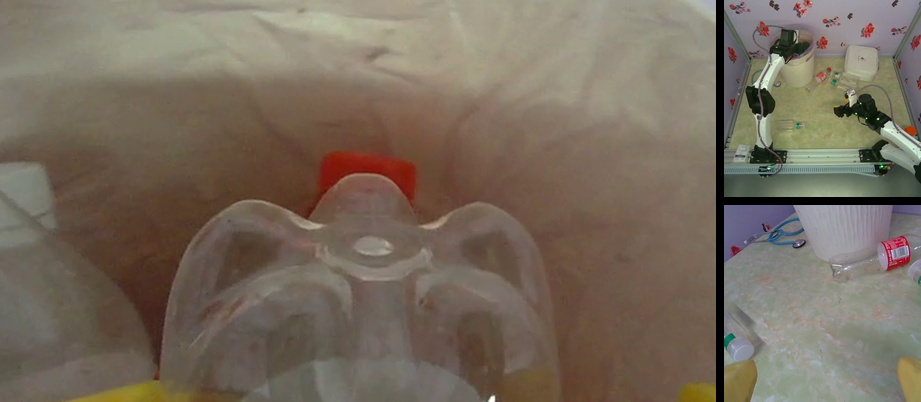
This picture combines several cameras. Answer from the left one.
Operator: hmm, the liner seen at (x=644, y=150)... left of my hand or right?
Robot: right
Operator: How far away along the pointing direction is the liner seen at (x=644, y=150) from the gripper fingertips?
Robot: roughly 5.1 centimetres
